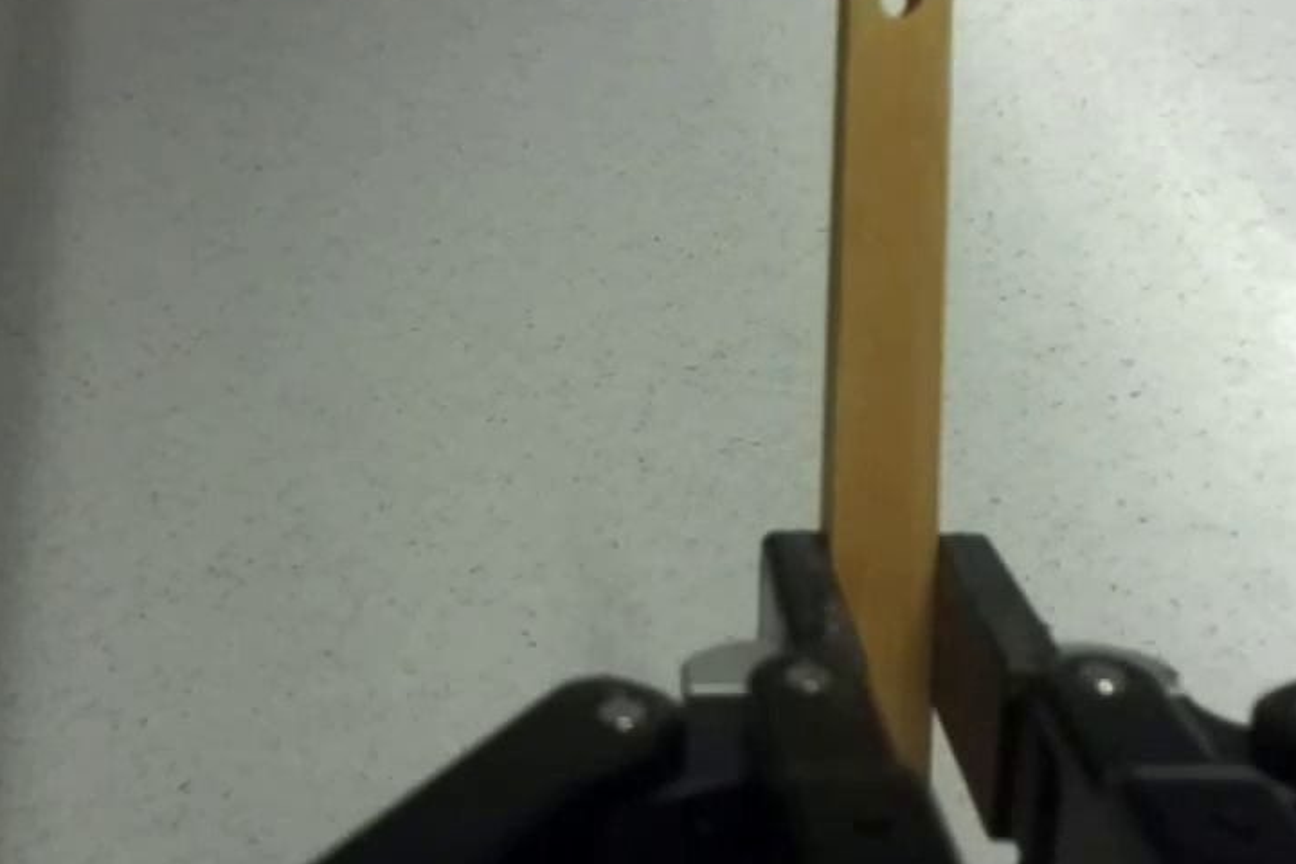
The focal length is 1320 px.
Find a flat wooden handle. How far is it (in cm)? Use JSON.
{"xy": [891, 249], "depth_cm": 15.9}
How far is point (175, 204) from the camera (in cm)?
50.7
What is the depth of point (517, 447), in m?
0.392
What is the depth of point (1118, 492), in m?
0.325
